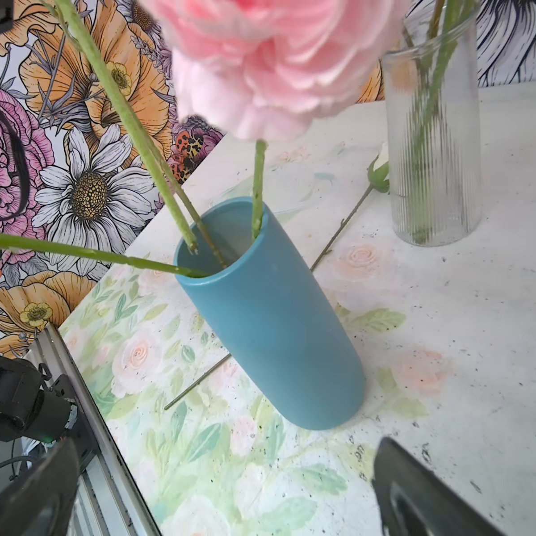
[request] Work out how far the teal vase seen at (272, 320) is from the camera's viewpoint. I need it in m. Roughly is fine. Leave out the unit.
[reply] 0.19
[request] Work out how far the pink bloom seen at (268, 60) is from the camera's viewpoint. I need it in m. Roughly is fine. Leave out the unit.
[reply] 0.07
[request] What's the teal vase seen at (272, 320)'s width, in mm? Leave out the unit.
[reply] 78
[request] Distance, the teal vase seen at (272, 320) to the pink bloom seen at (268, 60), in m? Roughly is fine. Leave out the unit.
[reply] 0.14
